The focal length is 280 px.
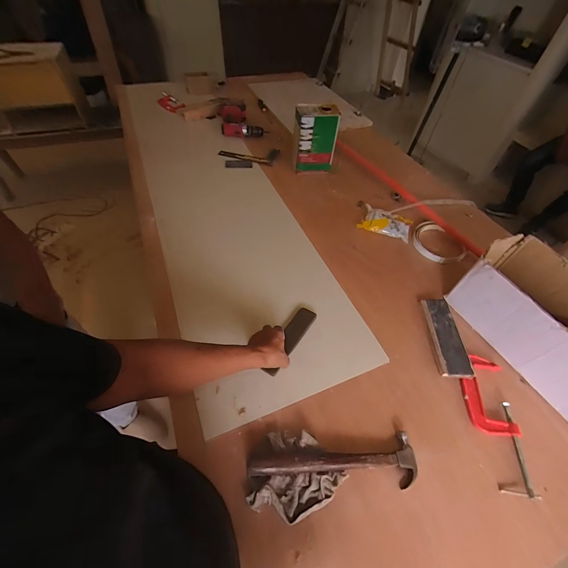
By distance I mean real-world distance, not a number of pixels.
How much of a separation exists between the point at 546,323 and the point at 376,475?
1.533 ft

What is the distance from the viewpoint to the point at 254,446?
556mm

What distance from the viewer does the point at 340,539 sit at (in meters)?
0.500

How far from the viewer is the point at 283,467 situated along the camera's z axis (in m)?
0.528

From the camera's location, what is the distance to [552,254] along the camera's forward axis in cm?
70.4

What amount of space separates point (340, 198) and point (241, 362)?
2.638ft

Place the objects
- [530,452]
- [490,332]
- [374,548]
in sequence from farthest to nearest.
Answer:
[490,332] → [530,452] → [374,548]

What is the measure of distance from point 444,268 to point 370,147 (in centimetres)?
96.0

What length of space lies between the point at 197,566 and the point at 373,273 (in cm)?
76.3

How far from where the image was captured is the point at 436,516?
518 millimetres

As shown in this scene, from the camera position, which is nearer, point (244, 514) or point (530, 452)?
point (244, 514)

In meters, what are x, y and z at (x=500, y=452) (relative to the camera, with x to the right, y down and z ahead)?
(0.441, 0.344, 0.579)

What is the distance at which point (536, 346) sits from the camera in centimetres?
62.7

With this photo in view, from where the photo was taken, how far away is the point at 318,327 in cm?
75.7

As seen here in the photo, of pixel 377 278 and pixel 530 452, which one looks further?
pixel 377 278

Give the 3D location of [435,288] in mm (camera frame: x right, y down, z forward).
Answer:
(441, 14, 826)

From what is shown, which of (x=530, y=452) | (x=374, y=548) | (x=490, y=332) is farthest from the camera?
(x=490, y=332)

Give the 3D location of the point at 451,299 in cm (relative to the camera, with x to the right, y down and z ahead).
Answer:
(47.2, 4.4, 80.3)

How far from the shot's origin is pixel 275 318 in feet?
2.548

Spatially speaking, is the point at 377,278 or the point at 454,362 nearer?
the point at 454,362

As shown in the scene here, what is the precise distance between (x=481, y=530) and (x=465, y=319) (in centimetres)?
45.7

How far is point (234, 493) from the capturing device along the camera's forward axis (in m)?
0.522

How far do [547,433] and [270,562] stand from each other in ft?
2.012
